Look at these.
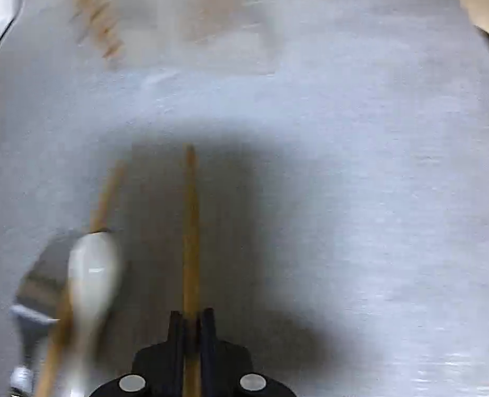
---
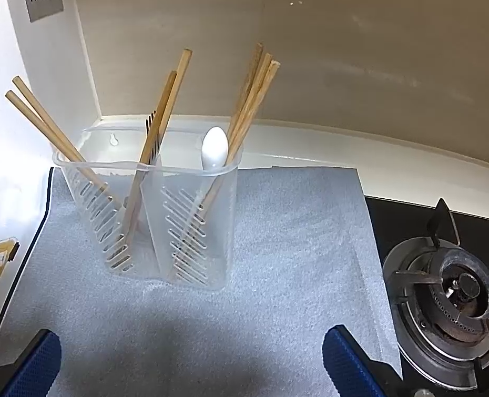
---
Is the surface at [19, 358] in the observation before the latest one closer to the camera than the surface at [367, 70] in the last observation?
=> yes
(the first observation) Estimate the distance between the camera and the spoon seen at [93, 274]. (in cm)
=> 12.9cm
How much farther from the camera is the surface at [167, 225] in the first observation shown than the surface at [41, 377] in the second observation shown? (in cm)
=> 7.4cm
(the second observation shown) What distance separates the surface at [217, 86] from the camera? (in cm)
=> 46.0cm
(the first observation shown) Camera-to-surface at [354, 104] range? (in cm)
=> 17.4cm
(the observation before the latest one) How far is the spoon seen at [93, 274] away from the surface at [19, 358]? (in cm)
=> 6.3cm
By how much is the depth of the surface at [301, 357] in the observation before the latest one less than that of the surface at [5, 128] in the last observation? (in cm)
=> 22.5cm
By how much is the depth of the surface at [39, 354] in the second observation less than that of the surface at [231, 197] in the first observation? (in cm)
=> 7.8cm
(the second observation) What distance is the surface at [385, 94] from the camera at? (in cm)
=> 43.5cm
